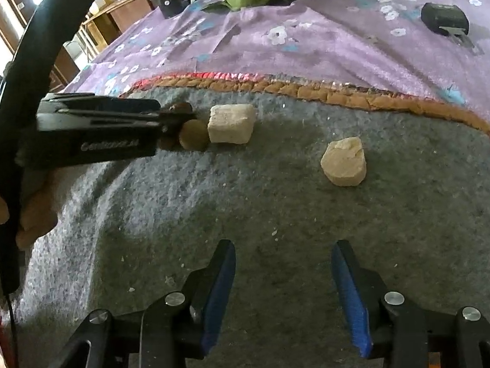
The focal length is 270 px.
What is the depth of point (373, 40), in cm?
23.7
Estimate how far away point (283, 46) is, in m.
0.249
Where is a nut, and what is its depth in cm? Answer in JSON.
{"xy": [194, 135], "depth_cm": 18.2}
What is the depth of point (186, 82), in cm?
24.2
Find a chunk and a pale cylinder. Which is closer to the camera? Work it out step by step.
Chunk: pixel (343, 161), depth: about 14.5 cm
Pale cylinder: pixel (232, 124), depth: about 16.8 cm
Compare the depths: 14.5 < 16.8
Closer: chunk
